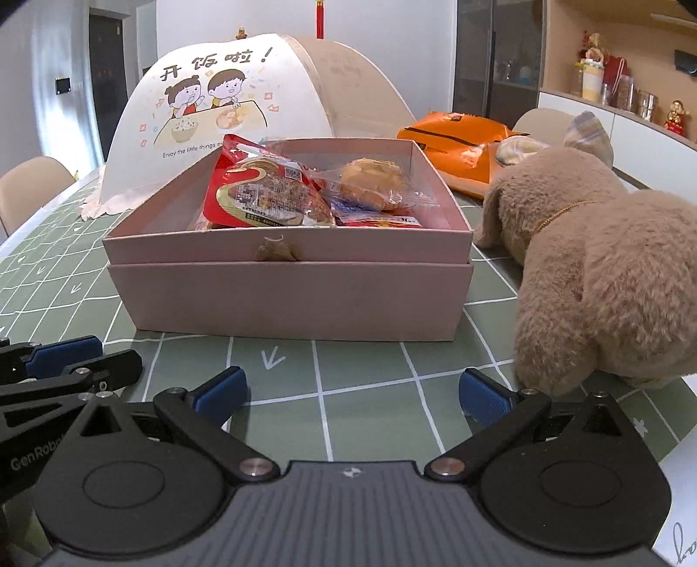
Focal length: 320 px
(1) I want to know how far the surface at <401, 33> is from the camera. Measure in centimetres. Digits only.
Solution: 142.8
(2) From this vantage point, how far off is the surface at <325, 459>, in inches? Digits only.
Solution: 4.8
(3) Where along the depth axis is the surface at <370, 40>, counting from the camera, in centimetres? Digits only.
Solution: 145.0
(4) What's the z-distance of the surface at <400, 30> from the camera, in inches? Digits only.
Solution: 55.8
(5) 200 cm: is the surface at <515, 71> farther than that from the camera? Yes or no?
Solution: no
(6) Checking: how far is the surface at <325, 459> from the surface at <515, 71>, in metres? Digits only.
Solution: 1.648
